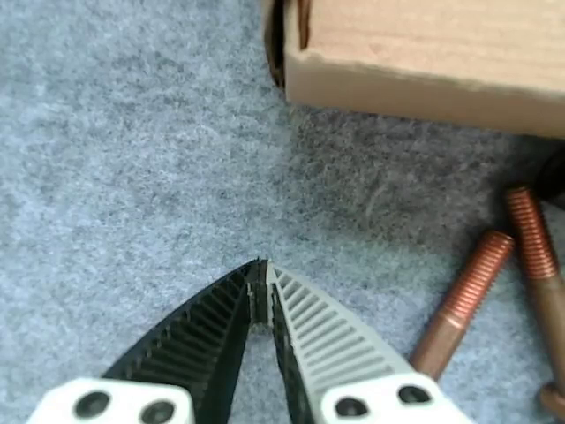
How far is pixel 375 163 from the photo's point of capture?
4.38 inches

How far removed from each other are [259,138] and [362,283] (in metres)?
0.051

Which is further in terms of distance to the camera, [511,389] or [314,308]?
[511,389]

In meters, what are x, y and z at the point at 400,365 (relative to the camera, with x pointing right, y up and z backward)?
(0.025, -0.032, -0.081)

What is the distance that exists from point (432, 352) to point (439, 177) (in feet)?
0.161

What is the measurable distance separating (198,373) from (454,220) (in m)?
0.079

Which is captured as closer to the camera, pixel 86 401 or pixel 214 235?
pixel 86 401

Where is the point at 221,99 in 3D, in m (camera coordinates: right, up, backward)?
(-0.015, 0.029, -0.109)

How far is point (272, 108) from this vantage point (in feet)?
0.359

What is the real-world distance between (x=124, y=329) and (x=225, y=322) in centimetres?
4.0

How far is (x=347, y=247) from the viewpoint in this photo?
0.115 metres

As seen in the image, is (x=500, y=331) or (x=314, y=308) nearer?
(x=314, y=308)

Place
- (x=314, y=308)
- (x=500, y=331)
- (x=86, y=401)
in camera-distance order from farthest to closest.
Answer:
(x=500, y=331) > (x=314, y=308) > (x=86, y=401)

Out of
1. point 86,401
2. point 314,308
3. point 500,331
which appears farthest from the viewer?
point 500,331

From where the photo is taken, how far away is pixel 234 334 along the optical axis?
0.319 ft

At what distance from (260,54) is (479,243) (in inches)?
3.14

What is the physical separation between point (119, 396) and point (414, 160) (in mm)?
90

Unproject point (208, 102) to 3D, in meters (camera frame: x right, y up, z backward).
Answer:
(-0.018, 0.028, -0.109)

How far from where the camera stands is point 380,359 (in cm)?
8.4

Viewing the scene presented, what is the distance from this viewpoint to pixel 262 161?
111mm

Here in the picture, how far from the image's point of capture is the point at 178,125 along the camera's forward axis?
4.33 inches

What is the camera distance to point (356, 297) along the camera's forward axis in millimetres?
117

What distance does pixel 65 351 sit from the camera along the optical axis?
119 mm
